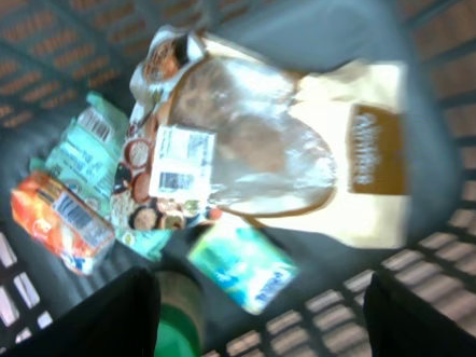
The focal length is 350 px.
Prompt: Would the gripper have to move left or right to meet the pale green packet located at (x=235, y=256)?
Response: Left.

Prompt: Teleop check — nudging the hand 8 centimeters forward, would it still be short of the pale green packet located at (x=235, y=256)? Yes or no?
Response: Yes.

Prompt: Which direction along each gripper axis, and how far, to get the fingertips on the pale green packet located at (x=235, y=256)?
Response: Left: 1.9 centimeters, down: 11.7 centimeters, forward: 14.8 centimeters.

